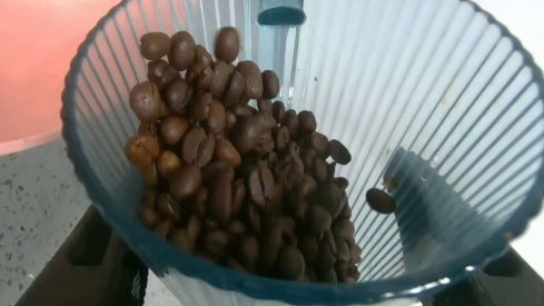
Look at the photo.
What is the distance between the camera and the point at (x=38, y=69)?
roughly 10.9 cm
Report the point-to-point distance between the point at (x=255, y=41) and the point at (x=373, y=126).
roughly 5.4 cm
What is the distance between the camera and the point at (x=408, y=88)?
roughly 12.6 cm
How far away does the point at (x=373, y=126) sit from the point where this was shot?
roughly 14.0 cm
